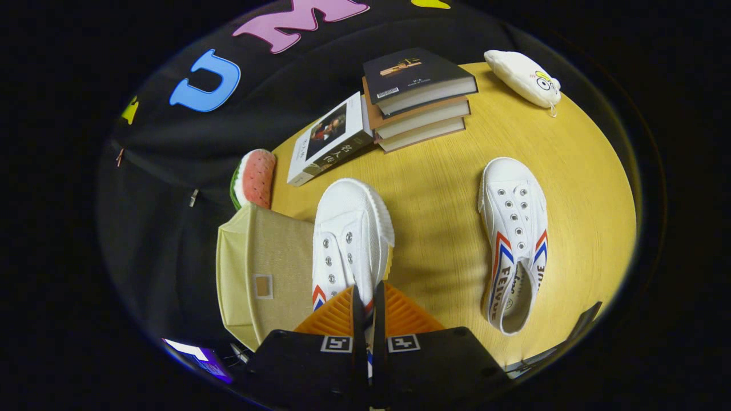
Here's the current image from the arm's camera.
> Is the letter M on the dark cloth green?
No, the letter M is pink.
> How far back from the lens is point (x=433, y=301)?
9.3 inches.
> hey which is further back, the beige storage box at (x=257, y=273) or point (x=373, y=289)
The beige storage box at (x=257, y=273).
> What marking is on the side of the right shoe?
Red and blue chevron stripes
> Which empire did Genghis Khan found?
Genghis Khan founded the Mongol Empire.
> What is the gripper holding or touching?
The gripper appears to be at the white shoe next to the beige fabric box.
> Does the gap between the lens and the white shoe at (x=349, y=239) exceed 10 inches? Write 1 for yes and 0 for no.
0
